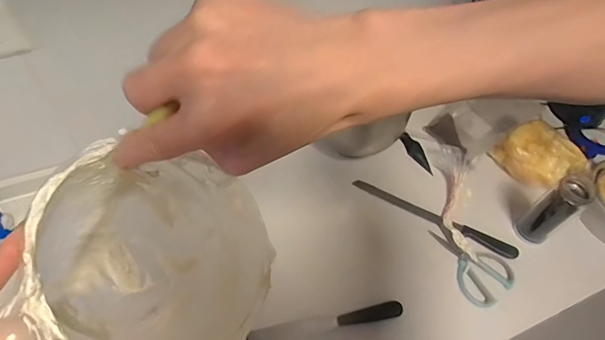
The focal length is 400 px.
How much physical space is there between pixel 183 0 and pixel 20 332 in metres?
0.664

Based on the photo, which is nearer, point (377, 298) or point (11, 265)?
point (11, 265)

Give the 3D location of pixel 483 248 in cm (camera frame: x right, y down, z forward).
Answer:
(37.8, 16.4, 84.4)

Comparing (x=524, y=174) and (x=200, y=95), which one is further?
(x=524, y=174)

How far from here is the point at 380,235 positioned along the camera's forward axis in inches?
35.24

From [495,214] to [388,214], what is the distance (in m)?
0.251

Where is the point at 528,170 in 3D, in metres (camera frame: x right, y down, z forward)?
(0.537, 0.002, 0.958)

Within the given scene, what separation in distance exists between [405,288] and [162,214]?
25.25 inches

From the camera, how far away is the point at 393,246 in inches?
34.79

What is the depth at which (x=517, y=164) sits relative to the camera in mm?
967

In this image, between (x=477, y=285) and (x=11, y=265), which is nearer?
(x=11, y=265)

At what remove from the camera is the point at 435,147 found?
96.1 centimetres

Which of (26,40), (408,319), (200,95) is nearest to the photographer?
(200,95)

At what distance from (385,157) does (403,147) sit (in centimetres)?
5.5

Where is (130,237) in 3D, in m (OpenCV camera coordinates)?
(-0.144, 0.056, 0.338)

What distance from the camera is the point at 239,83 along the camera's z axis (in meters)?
0.185

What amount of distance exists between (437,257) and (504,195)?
26.1 centimetres

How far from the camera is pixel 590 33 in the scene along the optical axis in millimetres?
214

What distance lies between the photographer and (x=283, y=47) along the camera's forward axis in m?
0.199

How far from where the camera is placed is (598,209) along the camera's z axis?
845 millimetres

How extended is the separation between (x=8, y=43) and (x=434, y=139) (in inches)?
34.14

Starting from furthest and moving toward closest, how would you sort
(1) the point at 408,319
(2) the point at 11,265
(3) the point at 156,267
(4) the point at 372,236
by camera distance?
(4) the point at 372,236 → (1) the point at 408,319 → (3) the point at 156,267 → (2) the point at 11,265

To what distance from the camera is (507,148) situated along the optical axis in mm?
964
